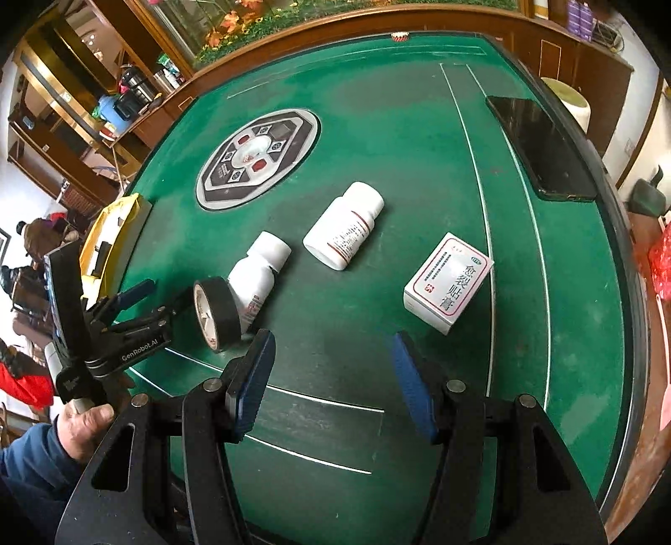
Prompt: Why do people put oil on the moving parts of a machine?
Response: Oil reduces friction, so the parts move smoothly and wear out more slowly.

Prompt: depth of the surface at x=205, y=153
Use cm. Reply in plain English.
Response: Estimated at 35.5 cm.

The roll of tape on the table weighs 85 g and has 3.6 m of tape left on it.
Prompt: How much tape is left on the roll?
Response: 3.6 m

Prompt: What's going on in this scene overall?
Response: A green mahjong-style table with a patterned centre panel fills most of the view, with several small objects on it. At the left, a hand is near a second black gripper-like device reaching over the table. Wooden furniture and assorted clutter surround the table.

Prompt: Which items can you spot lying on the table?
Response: There are two white bottles, a roll of dark tape, a small white box with red print and a black phone on the table.

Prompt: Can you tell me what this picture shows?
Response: It shows black gripper jaws with blue pads over a worn green table that holds a few small everyday items.

